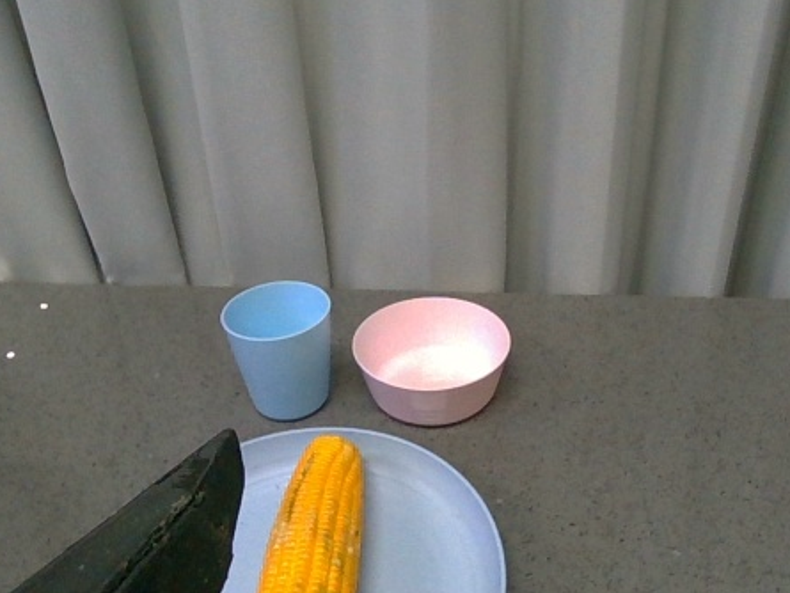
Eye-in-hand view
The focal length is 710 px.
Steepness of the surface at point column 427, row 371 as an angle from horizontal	15°
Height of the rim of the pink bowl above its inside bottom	4.4 cm
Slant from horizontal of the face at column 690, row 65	89°
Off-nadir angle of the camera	59°
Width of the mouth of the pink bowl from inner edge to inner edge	11.3 cm
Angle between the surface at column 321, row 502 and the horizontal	13°
